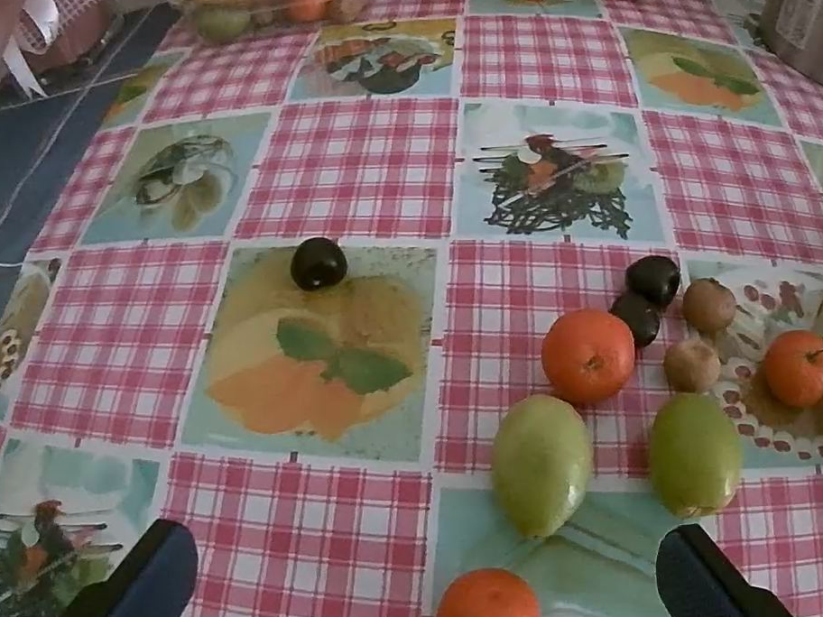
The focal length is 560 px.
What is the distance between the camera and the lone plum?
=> About 26 centimetres
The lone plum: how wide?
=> About 3 centimetres
